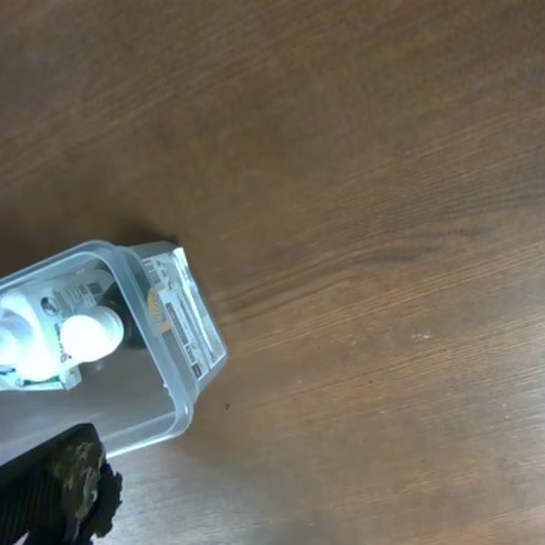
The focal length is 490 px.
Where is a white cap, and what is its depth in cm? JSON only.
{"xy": [91, 332], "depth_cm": 28.5}
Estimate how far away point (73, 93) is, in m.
0.382
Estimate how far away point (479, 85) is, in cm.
33.2
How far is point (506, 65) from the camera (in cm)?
32.7
